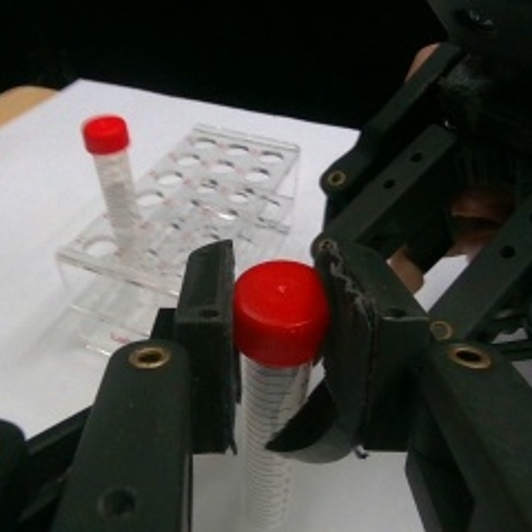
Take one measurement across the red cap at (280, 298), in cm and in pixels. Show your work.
Physical span ≈ 2.0 cm
Opposite edges: (280, 262), (280, 366)
Apparent span = 366 - 262 = 104 px
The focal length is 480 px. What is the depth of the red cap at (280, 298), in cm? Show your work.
Distance from the camera = focal length · physical span / apparent span = 480 · 2.0 / 104 = 9.2 cm
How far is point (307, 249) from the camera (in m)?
0.35
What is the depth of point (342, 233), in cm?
13.6
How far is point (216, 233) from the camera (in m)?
0.26
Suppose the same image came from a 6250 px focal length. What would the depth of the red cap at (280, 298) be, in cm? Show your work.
Distance from the camera = focal length · physical span / apparent span = 6250 · 2.0 / 104 = 120.2 cm
